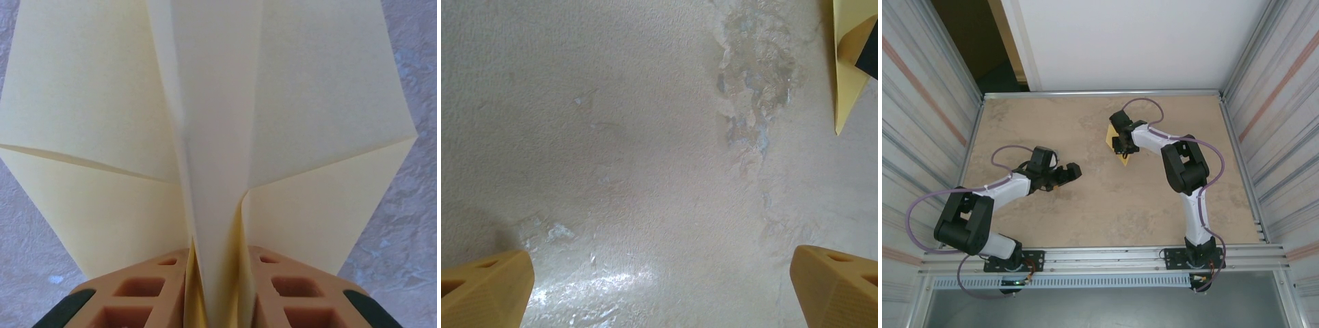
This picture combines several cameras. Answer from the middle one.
L/R offset to the paper plane at pixel [845, 75] from the tips? Answer in a sentence. The side-to-side move that centers the gripper on the paper plane at pixel [845, 75] is 6.2 inches to the right.
vertical gripper-frame offset to the paper plane at pixel [845, 75]? Answer in a sentence. To bring the jaws onto the paper plane at pixel [845, 75] vertically in the wrist view, the gripper should travel 1.6 inches up.
tcp to the paper plane at pixel [845, 75] along the approach axis, how far
Answer in a sentence. The approach-axis offset between the TCP and the paper plane at pixel [845, 75] is 6.5 inches.
